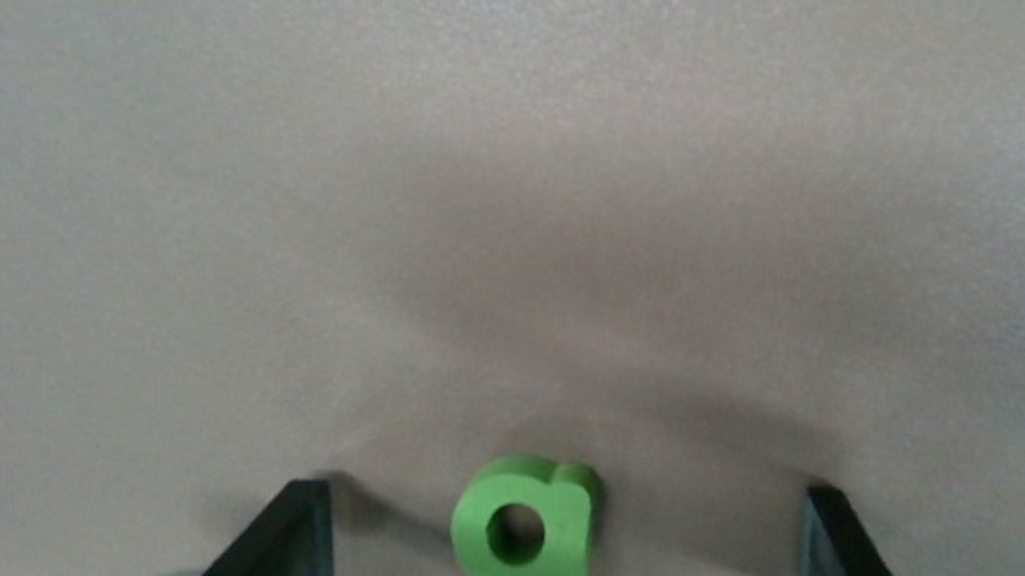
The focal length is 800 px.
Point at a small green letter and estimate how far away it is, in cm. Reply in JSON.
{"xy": [543, 570], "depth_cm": 14.1}
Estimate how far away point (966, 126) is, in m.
0.13
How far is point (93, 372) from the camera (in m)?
0.15
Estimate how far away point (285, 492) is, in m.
0.14
